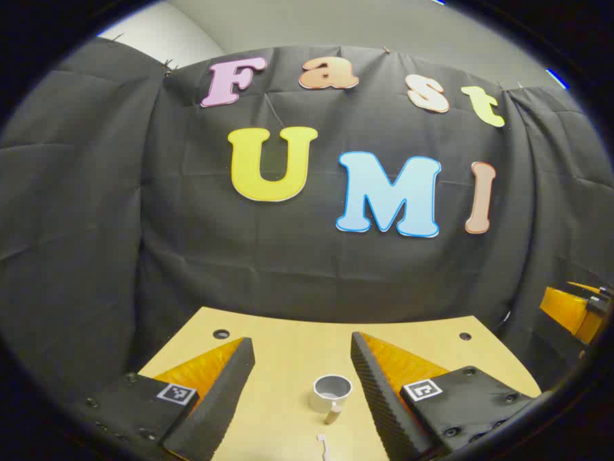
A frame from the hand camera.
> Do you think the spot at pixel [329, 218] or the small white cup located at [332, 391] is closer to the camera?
That's the small white cup located at [332, 391].
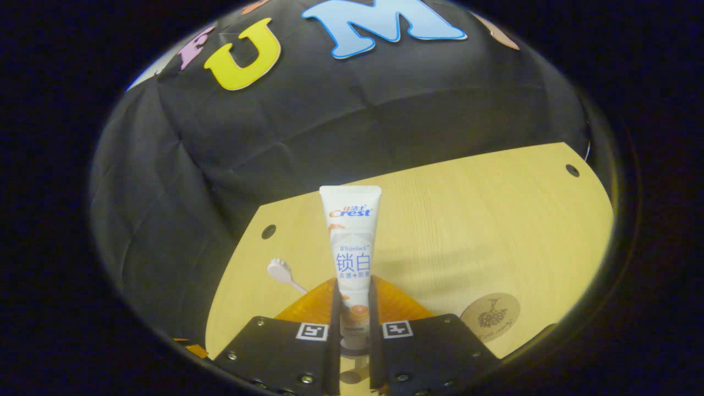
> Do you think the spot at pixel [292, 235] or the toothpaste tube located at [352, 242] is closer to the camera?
That's the toothpaste tube located at [352, 242].
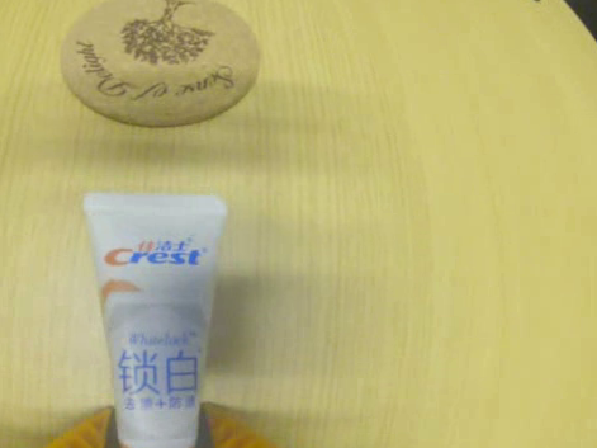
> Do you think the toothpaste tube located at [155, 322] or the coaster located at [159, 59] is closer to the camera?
That's the toothpaste tube.
